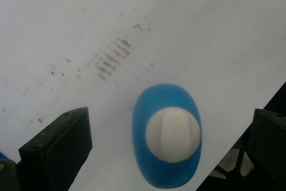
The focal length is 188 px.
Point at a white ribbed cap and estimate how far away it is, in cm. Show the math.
Position in the image: (173, 133)
Endpoints: (173, 106), (173, 162)
Apparent size = 162 − 106 = 56 px
Real size ≈ 3.2 cm
Distance = focal length × real size ÷ apparent size = 188 × 3.2 ÷ 56 = 10.7 cm
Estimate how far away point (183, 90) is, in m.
0.29
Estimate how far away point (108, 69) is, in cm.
29.9
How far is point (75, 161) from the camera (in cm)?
8.4
